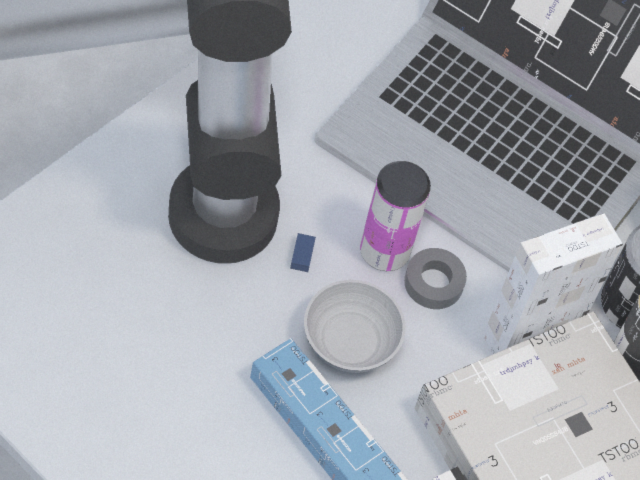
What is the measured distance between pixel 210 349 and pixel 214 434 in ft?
0.300

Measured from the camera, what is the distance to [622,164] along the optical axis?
1.928 m

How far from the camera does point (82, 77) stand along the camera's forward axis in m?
2.767

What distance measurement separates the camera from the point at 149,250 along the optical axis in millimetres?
1825

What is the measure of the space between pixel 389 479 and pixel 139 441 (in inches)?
9.52

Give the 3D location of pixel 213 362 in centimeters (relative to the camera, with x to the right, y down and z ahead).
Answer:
(-10.5, 12.0, 176.8)

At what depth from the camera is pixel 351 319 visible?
71.08 inches

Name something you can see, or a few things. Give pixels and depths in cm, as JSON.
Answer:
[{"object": "can", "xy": [394, 215], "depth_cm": 174.6}]

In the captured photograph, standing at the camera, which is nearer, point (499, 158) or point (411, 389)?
point (411, 389)

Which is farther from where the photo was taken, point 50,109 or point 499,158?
point 50,109

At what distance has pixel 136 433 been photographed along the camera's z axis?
1.721m

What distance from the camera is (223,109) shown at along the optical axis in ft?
5.346

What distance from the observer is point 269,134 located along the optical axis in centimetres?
169.3

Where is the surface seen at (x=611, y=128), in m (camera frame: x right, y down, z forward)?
(0.315, -0.121, 1.944)

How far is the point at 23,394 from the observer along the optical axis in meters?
1.729

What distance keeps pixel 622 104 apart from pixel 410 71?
0.758 ft

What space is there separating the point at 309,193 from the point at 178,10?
1.287 feet

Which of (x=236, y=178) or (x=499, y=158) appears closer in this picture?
(x=236, y=178)
